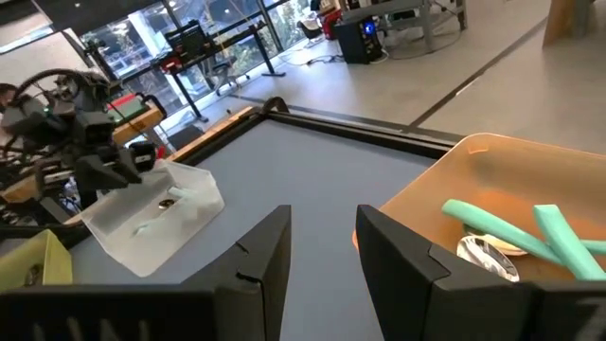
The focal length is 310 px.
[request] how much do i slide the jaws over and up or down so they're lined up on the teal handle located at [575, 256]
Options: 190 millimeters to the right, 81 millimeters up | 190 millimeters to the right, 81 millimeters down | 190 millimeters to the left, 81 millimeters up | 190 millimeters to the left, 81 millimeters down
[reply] 190 millimeters to the right, 81 millimeters down
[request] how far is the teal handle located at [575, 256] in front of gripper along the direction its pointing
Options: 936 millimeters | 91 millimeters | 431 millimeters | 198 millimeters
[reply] 91 millimeters
